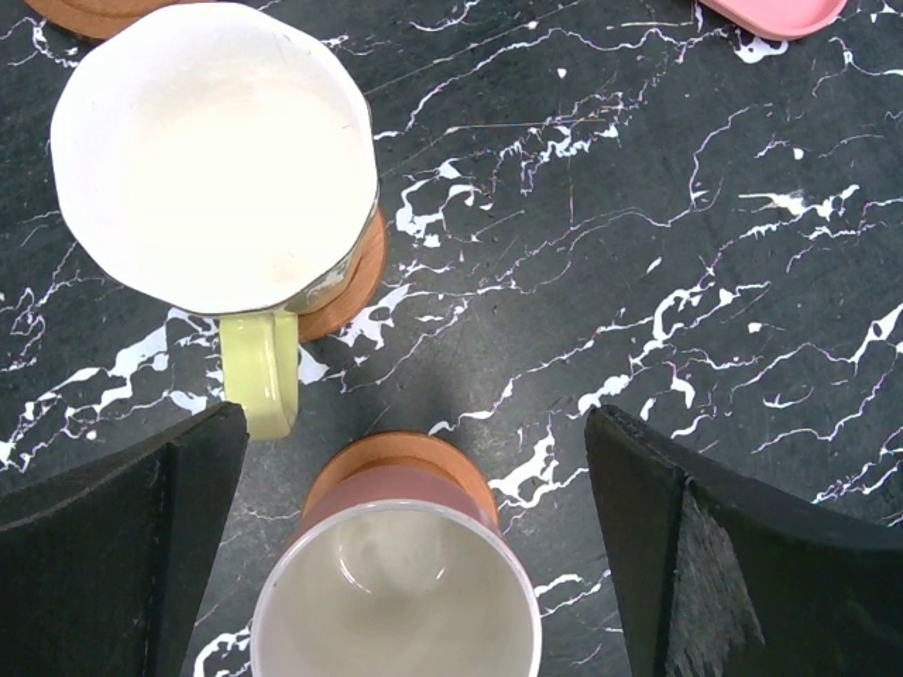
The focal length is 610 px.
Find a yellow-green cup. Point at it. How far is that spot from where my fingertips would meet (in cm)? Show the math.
Where the fingertips would meet: at (411, 417), depth ≈ 14.9 cm
Yellow-green cup: at (154, 74), depth ≈ 16.0 cm
Forward = object depth − fingertip depth = 16.0 − 14.9 = 1.1 cm
Right of the fingertips ≈ -6.8 cm
Down from the fingertips ≈ -8.9 cm
Straight-line distance = √(forward² + right² + down²) = √(1.1² + (-6.8)² + (-8.9)²) = 11.3 cm
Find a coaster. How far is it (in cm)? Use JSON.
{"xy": [415, 450], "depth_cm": 27.3}
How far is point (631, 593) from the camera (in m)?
0.12
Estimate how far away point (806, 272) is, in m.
0.30
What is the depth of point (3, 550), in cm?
6.8
